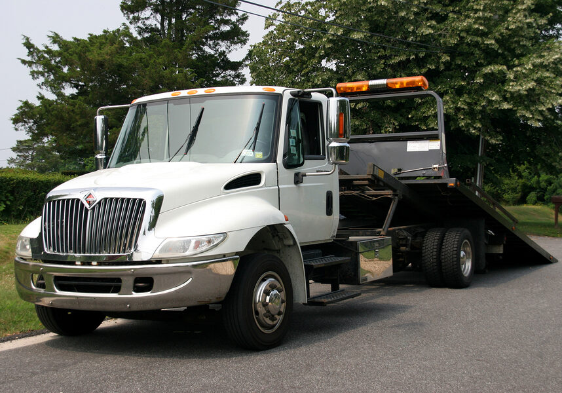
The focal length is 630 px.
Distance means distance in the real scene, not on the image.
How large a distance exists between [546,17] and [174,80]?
1520 cm

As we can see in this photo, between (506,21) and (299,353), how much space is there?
747 inches

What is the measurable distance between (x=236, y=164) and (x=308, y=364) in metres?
1.99

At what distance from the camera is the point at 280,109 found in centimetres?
641

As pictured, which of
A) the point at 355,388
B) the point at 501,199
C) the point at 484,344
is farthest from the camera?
the point at 501,199

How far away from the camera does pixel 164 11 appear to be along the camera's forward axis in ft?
120

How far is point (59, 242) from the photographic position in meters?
5.43

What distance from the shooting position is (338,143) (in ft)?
20.7

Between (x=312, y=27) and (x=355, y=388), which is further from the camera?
(x=312, y=27)

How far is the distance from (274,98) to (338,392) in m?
3.13

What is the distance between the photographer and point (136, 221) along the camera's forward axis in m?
5.18

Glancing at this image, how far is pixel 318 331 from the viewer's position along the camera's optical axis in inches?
261

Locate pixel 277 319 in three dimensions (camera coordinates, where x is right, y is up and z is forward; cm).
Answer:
(-3, -112, 580)

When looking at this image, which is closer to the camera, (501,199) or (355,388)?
(355,388)

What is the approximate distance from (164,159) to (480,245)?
6.28m

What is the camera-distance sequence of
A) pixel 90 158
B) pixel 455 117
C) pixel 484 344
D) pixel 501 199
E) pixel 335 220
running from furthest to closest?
1. pixel 501 199
2. pixel 90 158
3. pixel 455 117
4. pixel 335 220
5. pixel 484 344

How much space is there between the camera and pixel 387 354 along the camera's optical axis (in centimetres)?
557

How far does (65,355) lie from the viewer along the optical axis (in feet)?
18.4

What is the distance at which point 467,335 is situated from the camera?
6.35m

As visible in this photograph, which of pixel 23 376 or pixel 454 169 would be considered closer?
pixel 23 376

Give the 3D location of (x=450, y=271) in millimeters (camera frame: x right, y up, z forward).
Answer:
(2513, -1109, 9383)

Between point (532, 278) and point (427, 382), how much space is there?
674 centimetres

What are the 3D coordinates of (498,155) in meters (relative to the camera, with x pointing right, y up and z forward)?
(8.95, 1.69, 26.17)
